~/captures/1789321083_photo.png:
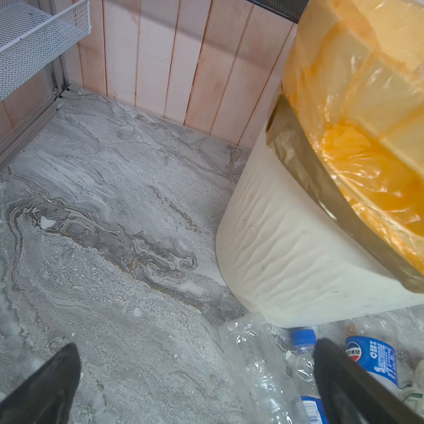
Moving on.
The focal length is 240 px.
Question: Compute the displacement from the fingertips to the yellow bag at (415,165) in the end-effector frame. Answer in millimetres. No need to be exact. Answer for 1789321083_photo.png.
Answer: Right 114 millimetres, up 56 millimetres and forward 58 millimetres.

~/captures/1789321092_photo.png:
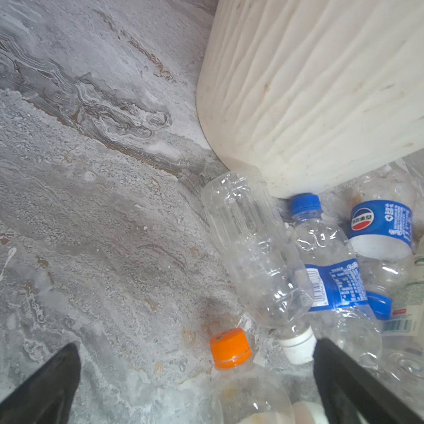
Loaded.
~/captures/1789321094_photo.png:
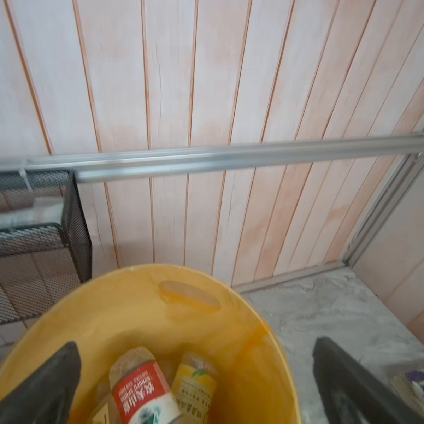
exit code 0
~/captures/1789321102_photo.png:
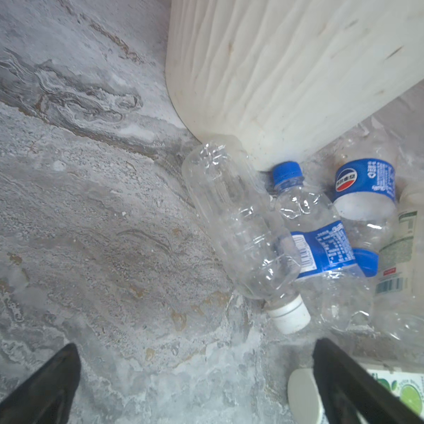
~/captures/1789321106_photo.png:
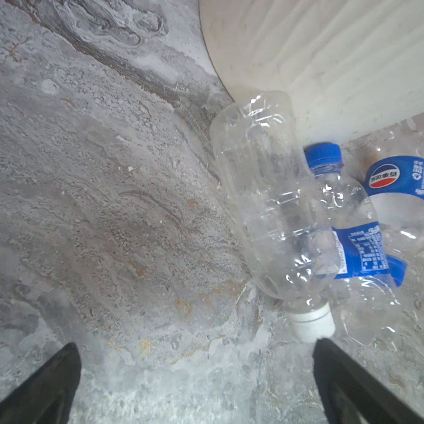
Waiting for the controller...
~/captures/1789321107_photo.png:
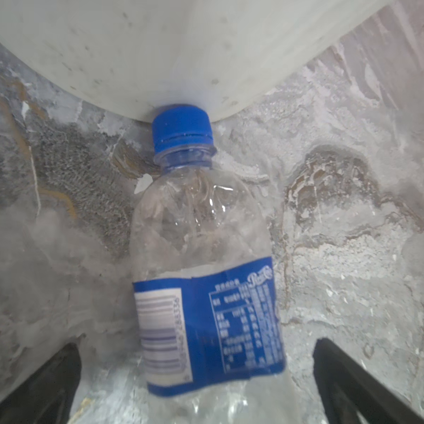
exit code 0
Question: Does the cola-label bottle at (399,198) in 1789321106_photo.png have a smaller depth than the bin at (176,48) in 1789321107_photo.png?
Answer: No.

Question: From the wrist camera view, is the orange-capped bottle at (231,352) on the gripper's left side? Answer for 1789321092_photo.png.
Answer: No.

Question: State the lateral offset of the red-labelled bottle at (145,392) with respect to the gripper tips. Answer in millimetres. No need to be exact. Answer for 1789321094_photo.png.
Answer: Left 50 millimetres.

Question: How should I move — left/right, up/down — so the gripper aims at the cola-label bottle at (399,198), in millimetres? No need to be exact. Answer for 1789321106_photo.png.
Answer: Right 191 millimetres and up 6 millimetres.

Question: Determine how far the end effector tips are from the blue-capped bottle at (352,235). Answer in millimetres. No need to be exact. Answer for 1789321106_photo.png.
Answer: Roughly 174 millimetres.

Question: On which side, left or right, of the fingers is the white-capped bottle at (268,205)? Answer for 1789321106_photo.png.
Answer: Right.

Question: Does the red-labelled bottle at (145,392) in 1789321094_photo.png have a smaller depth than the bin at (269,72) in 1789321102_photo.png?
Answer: No.

